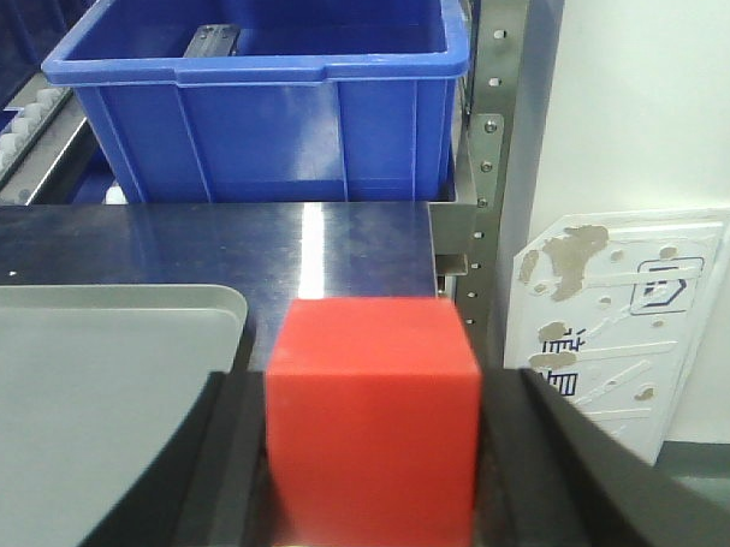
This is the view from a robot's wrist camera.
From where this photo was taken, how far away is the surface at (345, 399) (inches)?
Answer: 3.7 in
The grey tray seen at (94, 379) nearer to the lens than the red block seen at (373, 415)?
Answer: No
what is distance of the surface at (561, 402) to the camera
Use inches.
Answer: 3.9 in
